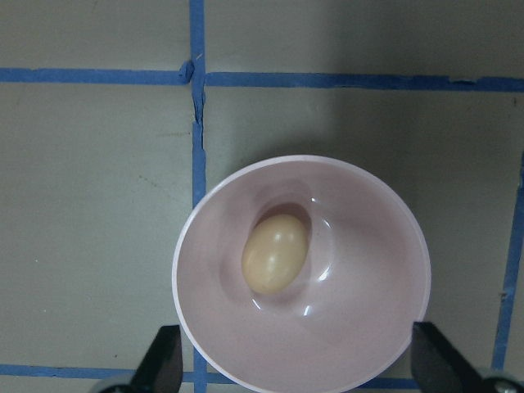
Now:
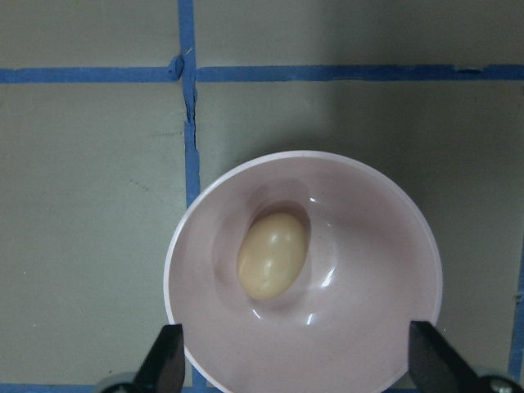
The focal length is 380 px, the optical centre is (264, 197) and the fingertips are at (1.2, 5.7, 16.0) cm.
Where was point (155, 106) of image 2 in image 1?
[166, 108]
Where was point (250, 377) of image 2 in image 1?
[249, 362]
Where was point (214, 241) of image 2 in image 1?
[219, 236]
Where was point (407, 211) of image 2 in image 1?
[400, 213]
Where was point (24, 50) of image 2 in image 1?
[42, 51]
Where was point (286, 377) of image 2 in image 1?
[283, 363]
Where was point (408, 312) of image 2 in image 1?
[399, 305]
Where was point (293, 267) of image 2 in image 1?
[295, 264]
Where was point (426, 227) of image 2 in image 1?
[417, 228]
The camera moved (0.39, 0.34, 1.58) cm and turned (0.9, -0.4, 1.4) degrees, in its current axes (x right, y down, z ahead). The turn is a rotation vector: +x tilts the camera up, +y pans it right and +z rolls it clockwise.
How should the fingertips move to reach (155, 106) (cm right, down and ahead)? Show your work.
In image 1: (166, 108)
Lens distortion: small
Without the rotation = (166, 108) rotated by (-0.9, 0.4, -1.4) degrees = (167, 117)
Parallax in x = 167 - 155 = 12 px
Pixels from centre = 167 - 264 = -97 px
Depth = (focal length * move right - pixels from centre * move ahead) / parallax = (380 * 0.39 - (-97) * 1.58) / 12 = (148.2 - (-153.26)) / 12 = 301.46 / 12 = 25.1 cm
Right of the camera = (x - centre x) * depth / focal length = (155 - 264) * 25.1 / 380 = -7.2 cm
Down from the camera = (y - centre y) * depth / focal length = (106 - 197) * 25.1 / 380 = -6.0 cm
Offset = (right, down, depth) - fingertips = (-7.2, -6.0, 25.1) - (1.2, 5.7, 16.0) = (-8.4, -11.7, 9.1) cm
Between the fingers? no
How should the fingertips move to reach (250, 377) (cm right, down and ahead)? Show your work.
In image 1: (249, 362)
Lens distortion: small
Without the rotation = (249, 362) rotated by (-0.9, 0.4, -1.4) degrees = (256, 369)
Parallax in y = 369 - 377 = -8 px, too small to triangulate
Depth: about 22.6 cm
Right of the camera = (x - centre x) * depth / focal length = (250 - 264) * 22.6 / 380 = -0.8 cm
Down from the camera = (y - centre y) * depth / focal length = (377 - 197) * 22.6 / 380 = 10.7 cm
Offset = (right, down, depth) - fingertips = (-0.8, 10.7, 22.6) - (1.2, 5.7, 16.0) = (-2.0, 5.0, 6.6) cm
Between the fingers? no
